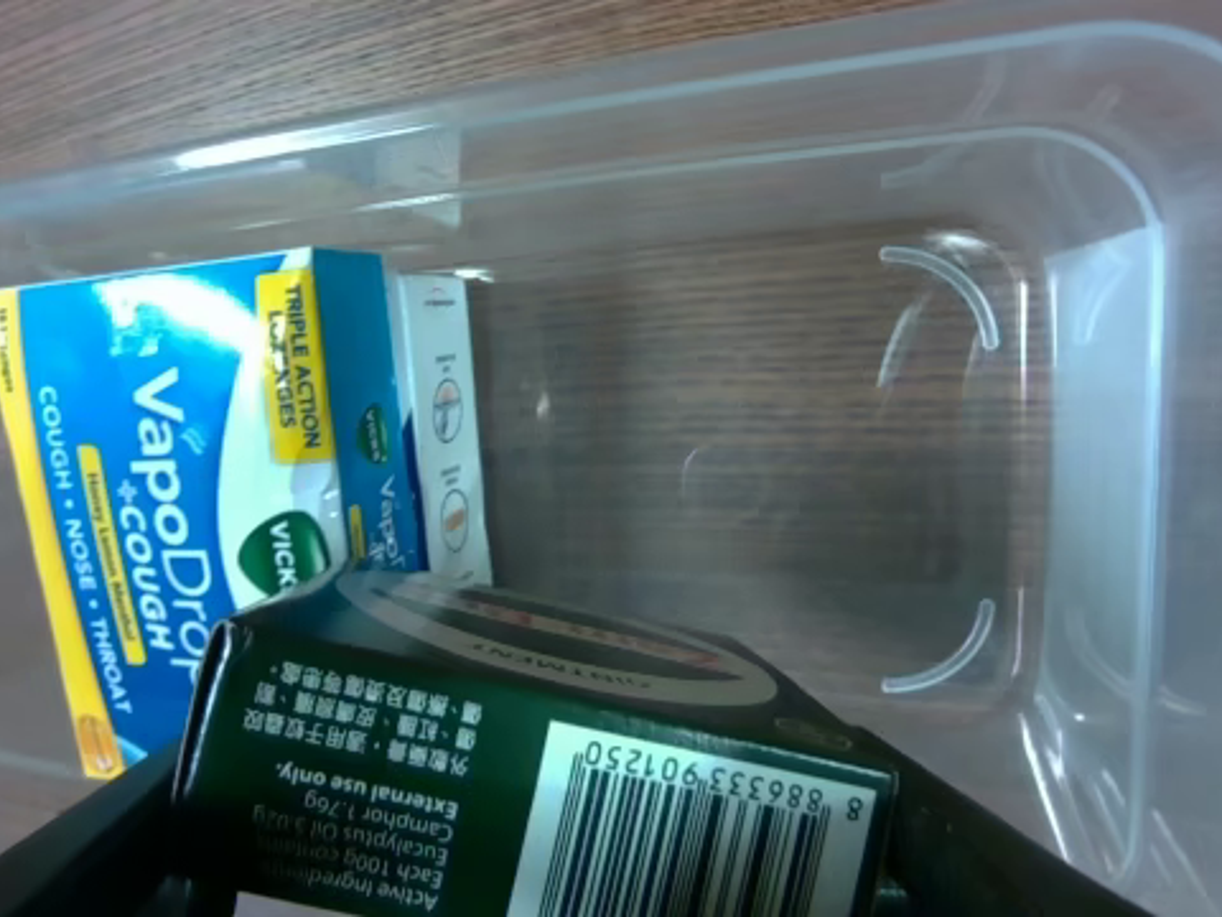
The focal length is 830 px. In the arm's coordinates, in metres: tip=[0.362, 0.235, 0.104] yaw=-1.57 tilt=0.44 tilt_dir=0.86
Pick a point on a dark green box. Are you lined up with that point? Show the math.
Dark green box: at (472, 750)
Spot straight below the gripper: (545, 758)
Error right in the picture ~ 0.000 m
Error up in the picture ~ 0.011 m
Picture right, in the arm's axes = (cos(yaw), sin(yaw)) = (cos(-1.57), sin(-1.57)) = (0.001, -1.000)
Picture up, in the arm's axes = (-sin(yaw), cos(yaw)) = (1.000, 0.001)
Move = error right * picture right + error up * picture up = 0.000 * (0.001, -1.000) + 0.011 * (1.000, 0.001) = (0.011, 0.000) m
New position = tip + move = (0.362, 0.235) + (0.011, 0.000) = (0.373, 0.235) m
Distance to move = sqrt(0.011**2 + 0.000**2) = 0.011 m
Lined up (within 0.02 m)? 0.011 < 0.02, so yes
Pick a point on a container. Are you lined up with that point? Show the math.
Container: at (907, 266)
Spot straight below the gripper: (545, 758)
Error right in the picture ~ 0.041 m
Error up in the picture ~ 0.064 m
Picture right, in the arm's axes = (cos(yaw), sin(yaw)) = (cos(-1.57), sin(-1.57)) = (0.001, -1.000)
Picture up, in the arm's axes = (-sin(yaw), cos(yaw)) = (1.000, 0.001)
Move = error right * picture right + error up * picture up = 0.041 * (0.001, -1.000) + 0.064 * (1.000, 0.001) = (0.064, -0.041) m
New position = tip + move = (0.362, 0.235) + (0.064, -0.041) = (0.426, 0.194) m
Distance to move = sqrt(0.064**2 + (-0.041)**2) = 0.076 m
Lined up (within 0.02 m)? 0.076 >= 0.02, so no
